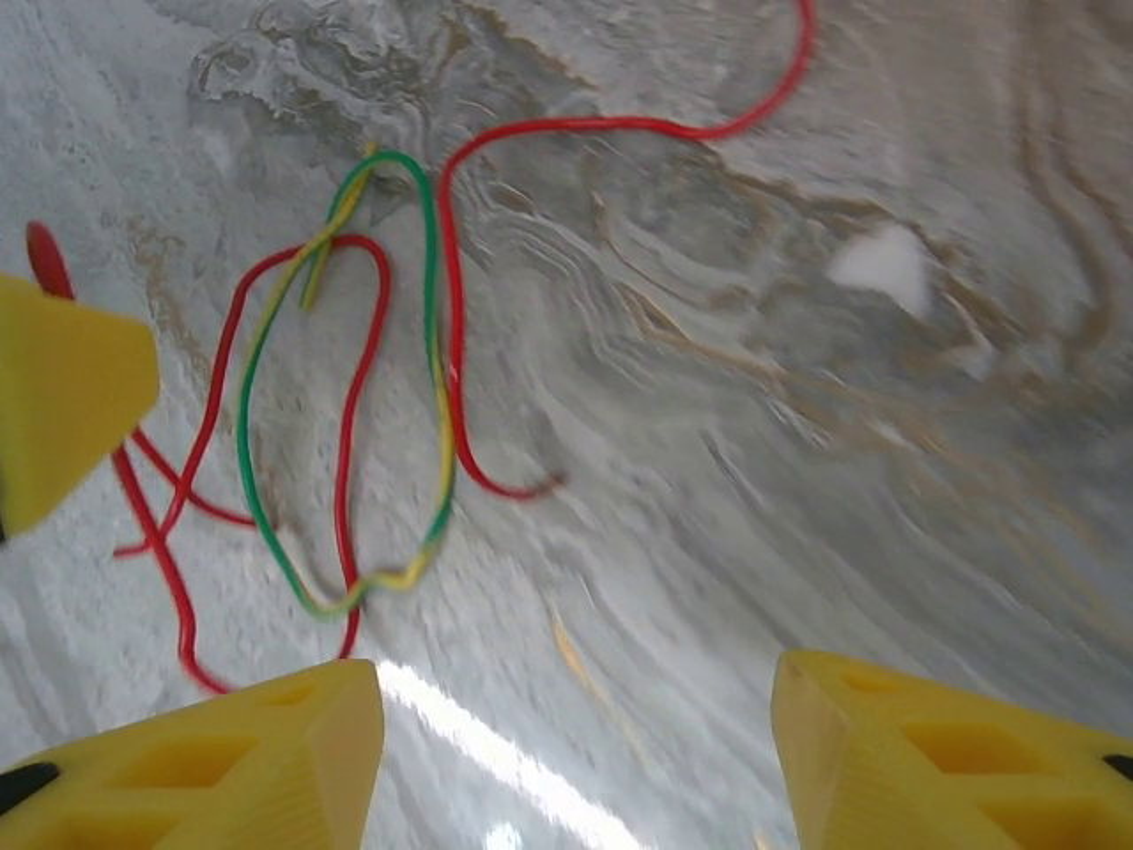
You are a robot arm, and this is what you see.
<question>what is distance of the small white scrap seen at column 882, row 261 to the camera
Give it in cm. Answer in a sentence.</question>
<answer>The small white scrap seen at column 882, row 261 lies at roughly 15.1 cm from the camera.</answer>
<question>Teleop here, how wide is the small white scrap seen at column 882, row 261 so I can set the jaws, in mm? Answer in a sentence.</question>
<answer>Width-wise, the small white scrap seen at column 882, row 261 comes in at 19 mm.</answer>
